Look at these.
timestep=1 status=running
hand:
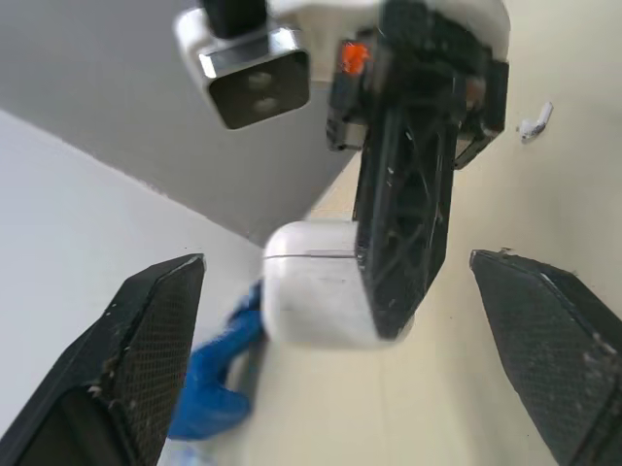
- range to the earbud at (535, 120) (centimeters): 30.5
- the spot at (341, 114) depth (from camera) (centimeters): 13.7
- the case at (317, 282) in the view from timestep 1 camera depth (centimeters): 11.3
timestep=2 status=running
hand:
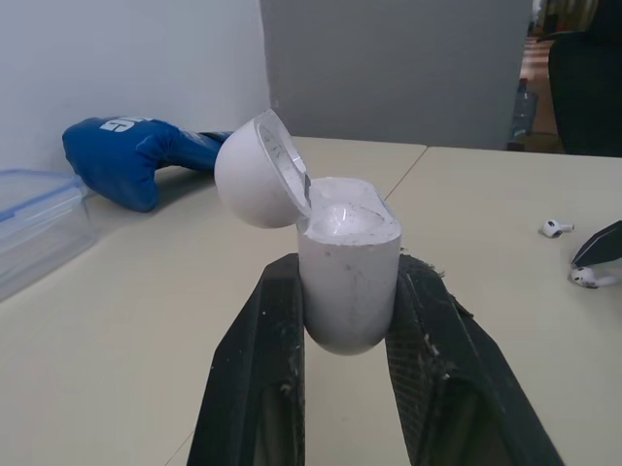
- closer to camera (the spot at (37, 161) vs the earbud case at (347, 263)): earbud case at (347, 263)
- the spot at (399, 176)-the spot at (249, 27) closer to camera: spot at (399, 176)
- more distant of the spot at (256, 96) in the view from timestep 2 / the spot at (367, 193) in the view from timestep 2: spot at (256, 96) in the view from timestep 2
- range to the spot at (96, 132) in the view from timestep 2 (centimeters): 47.1
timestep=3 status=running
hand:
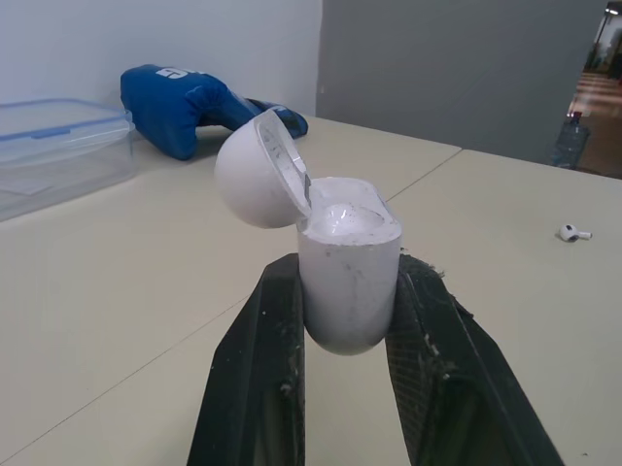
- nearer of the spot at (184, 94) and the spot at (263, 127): spot at (263, 127)
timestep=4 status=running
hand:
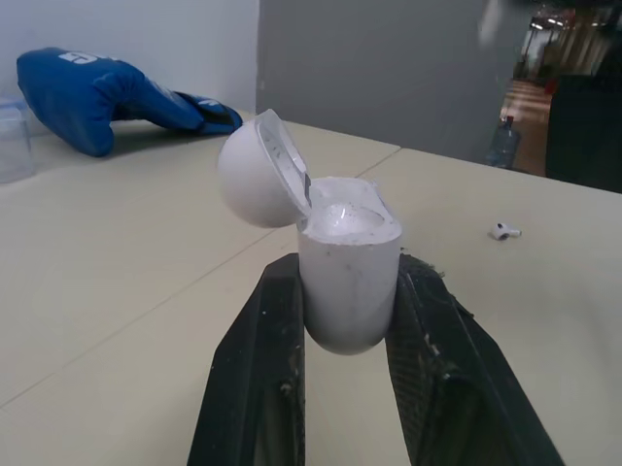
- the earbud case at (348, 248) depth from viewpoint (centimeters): 6.7
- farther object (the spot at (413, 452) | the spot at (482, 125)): spot at (482, 125)
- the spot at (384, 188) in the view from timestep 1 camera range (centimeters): 11.4
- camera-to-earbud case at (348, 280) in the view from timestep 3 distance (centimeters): 7.1
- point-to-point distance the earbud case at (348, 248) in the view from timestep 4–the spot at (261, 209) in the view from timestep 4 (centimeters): 1.7
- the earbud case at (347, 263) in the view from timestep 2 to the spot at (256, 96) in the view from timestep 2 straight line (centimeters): 90.4
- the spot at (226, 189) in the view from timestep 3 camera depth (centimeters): 7.2
